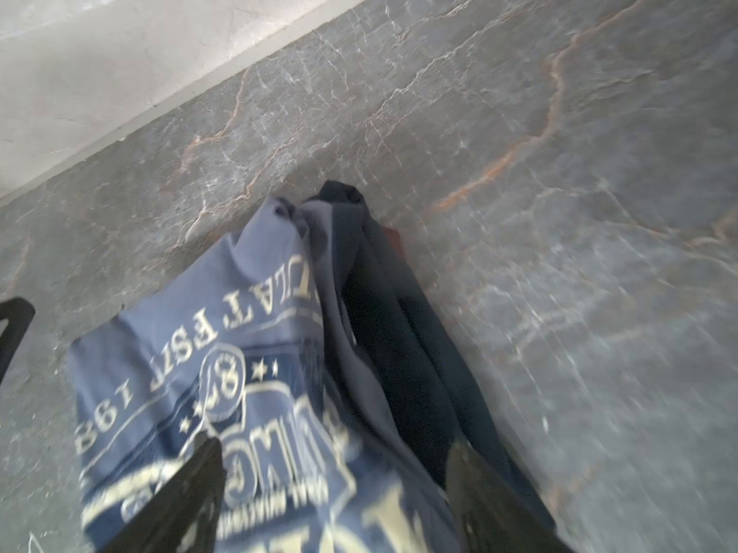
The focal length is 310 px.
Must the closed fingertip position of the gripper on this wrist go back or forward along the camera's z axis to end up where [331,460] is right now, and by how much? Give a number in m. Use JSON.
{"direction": "forward", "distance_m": 0.022}

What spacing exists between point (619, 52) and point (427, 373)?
7.86 inches

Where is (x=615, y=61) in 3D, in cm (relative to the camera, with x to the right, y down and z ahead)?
(13.8, -11.3, 18.8)

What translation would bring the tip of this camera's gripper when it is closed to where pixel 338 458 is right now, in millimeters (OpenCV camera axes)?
(-2, 14, 22)

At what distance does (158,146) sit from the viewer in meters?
0.285

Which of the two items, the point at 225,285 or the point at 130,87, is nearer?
the point at 225,285

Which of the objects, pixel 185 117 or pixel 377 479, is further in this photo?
pixel 185 117

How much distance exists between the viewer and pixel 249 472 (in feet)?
0.466

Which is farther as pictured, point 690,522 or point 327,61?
point 327,61

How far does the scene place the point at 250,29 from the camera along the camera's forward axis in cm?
25.3

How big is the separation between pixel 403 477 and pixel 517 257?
0.433 ft

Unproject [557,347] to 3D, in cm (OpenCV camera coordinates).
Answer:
(10.3, 3.7, 18.2)

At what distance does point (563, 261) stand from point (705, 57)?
11.8cm

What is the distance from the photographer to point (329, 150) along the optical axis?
233 millimetres

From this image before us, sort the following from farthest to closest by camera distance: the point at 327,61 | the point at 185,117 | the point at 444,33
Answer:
the point at 185,117 > the point at 327,61 > the point at 444,33

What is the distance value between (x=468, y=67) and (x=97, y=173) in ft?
1.217

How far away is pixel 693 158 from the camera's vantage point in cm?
17.5

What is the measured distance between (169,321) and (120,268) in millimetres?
171

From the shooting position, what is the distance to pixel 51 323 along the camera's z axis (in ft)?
1.007

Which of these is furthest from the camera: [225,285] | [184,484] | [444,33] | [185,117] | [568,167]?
[185,117]

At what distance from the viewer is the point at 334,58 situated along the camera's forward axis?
23.9cm

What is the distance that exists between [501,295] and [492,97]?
0.387ft

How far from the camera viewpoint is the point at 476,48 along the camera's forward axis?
0.210 metres

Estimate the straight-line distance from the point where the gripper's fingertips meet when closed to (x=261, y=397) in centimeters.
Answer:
6.5

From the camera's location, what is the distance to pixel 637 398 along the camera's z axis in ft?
0.561

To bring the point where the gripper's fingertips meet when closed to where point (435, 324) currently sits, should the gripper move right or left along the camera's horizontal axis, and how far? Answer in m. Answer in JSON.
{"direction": "right", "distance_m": 0.046}

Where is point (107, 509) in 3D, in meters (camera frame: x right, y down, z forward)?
(-0.147, 0.123, 0.161)
